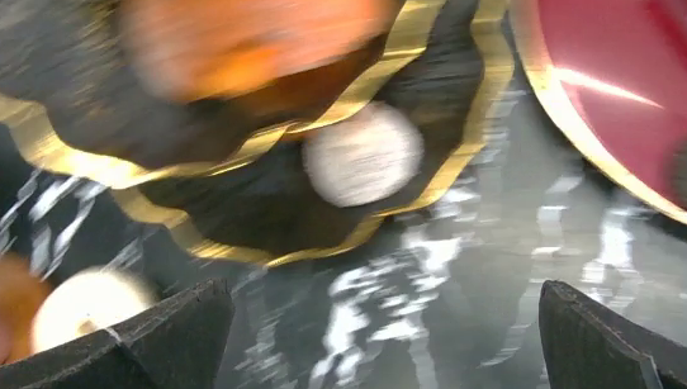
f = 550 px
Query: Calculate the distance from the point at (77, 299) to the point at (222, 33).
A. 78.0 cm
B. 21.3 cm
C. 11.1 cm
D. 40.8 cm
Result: B. 21.3 cm
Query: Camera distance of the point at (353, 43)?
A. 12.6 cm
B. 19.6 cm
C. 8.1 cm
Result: B. 19.6 cm
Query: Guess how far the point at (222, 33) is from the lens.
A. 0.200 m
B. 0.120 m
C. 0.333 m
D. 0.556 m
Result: A. 0.200 m
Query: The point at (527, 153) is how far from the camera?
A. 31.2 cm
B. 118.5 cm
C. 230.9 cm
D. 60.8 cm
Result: A. 31.2 cm
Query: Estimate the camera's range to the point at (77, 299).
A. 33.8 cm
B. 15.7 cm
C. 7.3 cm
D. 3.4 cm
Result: A. 33.8 cm
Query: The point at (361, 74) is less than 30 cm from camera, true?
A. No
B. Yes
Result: B. Yes
